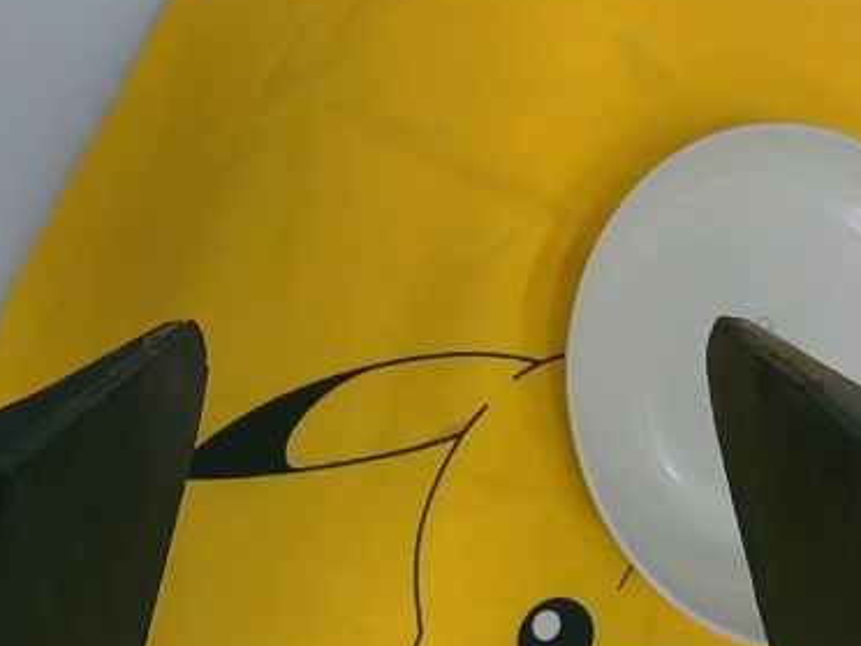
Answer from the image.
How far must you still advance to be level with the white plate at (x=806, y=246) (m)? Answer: approx. 0.154 m
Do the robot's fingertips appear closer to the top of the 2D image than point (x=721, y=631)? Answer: yes
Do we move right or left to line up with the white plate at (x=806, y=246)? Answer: right
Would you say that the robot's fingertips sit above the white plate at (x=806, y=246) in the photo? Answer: no
